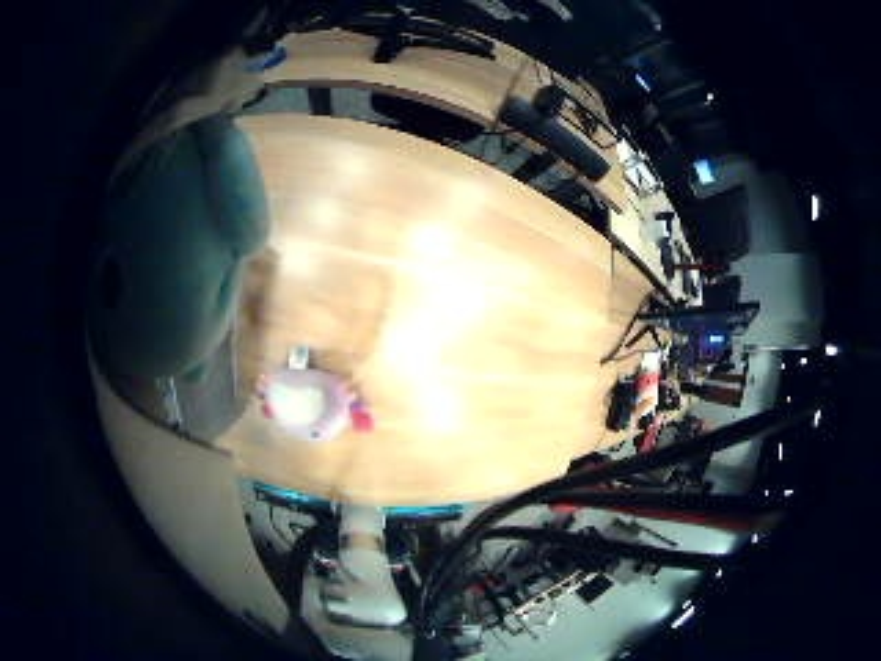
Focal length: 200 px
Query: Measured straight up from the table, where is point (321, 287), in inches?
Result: Its height is 0.0 in.
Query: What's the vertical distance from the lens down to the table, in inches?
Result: It's 13.6 in up.
